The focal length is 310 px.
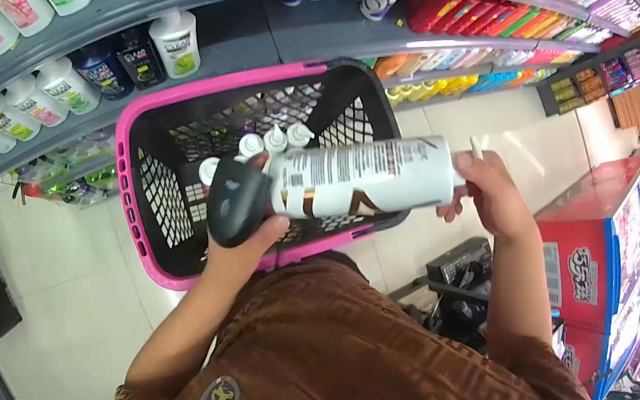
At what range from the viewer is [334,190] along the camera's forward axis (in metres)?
0.306

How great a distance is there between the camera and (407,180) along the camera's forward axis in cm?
29.1

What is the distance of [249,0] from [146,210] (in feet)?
1.853

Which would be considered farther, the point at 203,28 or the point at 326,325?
the point at 203,28

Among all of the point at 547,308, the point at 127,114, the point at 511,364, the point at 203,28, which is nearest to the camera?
the point at 511,364

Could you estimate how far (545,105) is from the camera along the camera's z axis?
203.3cm

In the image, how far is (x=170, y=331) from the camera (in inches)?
13.08

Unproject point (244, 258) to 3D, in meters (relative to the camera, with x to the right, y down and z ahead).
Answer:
(-0.082, 0.063, 0.326)

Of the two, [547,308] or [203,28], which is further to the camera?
[203,28]

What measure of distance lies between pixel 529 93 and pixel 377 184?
2.438 meters

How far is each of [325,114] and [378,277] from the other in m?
1.037

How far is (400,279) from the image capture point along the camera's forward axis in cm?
165.3

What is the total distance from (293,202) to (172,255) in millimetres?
441

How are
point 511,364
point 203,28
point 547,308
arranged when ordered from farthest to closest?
point 203,28, point 547,308, point 511,364

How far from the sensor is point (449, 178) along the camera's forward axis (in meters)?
0.282

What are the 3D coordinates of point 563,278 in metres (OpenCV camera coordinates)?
(1.635, 0.527, 1.547)

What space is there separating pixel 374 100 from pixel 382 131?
7.1 cm

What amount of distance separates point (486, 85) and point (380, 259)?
121.8 centimetres

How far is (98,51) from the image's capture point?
1.324 ft

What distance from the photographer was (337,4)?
780 mm

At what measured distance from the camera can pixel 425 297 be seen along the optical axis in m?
1.482

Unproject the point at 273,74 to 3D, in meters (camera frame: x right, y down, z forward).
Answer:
(-0.089, -0.247, 0.569)

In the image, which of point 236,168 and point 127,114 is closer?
point 236,168
